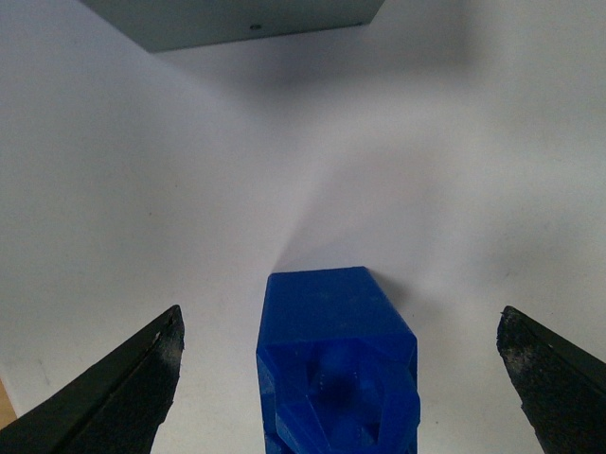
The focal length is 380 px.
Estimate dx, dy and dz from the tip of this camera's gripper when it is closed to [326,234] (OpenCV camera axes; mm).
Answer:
(2, -21, 59)

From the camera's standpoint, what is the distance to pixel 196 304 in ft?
0.527

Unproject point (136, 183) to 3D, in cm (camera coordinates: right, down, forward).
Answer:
(-6.7, -1.9, 15.0)

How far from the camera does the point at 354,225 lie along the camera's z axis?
0.160 m

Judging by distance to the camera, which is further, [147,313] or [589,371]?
[147,313]

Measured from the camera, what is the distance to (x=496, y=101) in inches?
6.17

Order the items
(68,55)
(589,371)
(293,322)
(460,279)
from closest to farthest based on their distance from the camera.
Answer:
(589,371)
(293,322)
(68,55)
(460,279)

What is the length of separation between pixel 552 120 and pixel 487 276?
7.2 centimetres

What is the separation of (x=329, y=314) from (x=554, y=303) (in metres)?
0.124

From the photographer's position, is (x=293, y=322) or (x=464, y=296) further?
(x=464, y=296)

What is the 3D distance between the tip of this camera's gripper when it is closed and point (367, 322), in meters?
0.012

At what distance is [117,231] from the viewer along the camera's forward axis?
153 mm

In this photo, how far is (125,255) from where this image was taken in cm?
15.5

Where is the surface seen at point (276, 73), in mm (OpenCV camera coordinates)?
(-11, -62, 148)

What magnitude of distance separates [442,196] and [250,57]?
9.7 centimetres

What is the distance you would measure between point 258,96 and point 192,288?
0.083 m

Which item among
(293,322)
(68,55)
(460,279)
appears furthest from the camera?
(460,279)

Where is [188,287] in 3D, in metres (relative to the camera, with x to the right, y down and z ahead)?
(-0.048, 0.024, 0.159)

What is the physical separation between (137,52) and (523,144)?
161 millimetres

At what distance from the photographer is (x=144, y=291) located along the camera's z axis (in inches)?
6.22

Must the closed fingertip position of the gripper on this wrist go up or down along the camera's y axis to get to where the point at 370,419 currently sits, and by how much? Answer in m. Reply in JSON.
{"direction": "down", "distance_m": 0.022}

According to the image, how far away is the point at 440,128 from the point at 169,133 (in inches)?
4.34

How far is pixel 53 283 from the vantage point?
15.5 cm

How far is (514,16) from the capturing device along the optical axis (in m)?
0.152

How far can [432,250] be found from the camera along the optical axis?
164 millimetres

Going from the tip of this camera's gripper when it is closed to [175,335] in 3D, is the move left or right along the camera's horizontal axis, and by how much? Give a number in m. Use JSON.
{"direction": "left", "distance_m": 0.040}

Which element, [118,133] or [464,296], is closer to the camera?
[118,133]
